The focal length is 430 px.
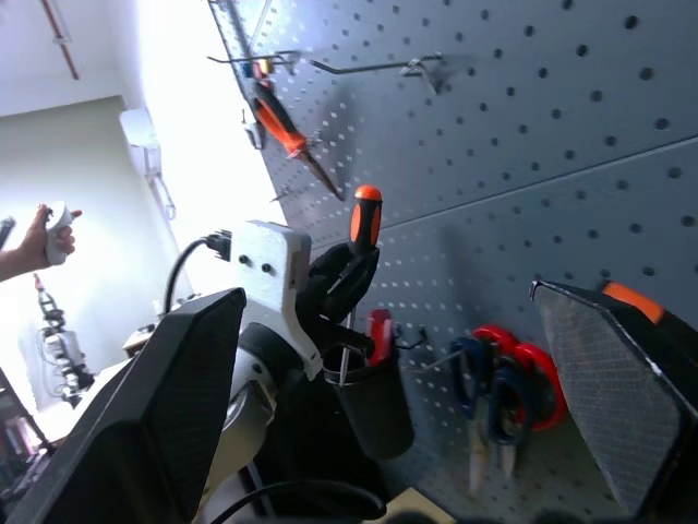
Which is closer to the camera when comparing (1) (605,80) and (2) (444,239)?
(1) (605,80)

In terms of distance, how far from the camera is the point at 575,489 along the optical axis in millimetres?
331

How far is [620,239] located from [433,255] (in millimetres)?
167

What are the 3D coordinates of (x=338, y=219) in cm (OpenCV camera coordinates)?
(-0.6, -5.3, 52.1)

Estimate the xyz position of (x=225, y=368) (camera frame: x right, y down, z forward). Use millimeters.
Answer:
(-25, 22, 89)

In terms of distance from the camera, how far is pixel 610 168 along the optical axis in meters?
0.221

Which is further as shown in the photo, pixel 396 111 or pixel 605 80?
pixel 396 111

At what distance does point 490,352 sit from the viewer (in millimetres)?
336

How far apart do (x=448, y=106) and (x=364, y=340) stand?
0.584 ft

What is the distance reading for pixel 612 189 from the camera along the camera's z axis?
0.224 meters

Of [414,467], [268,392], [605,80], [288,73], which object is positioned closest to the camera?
[605,80]

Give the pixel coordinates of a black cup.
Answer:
(371, 405)

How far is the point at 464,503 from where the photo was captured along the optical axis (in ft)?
1.671

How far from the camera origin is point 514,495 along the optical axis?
0.409 meters

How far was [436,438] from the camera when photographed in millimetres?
508

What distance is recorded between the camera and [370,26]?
13.29 inches

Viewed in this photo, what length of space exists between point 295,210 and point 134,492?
1.937 ft

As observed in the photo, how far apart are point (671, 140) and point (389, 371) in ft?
0.978
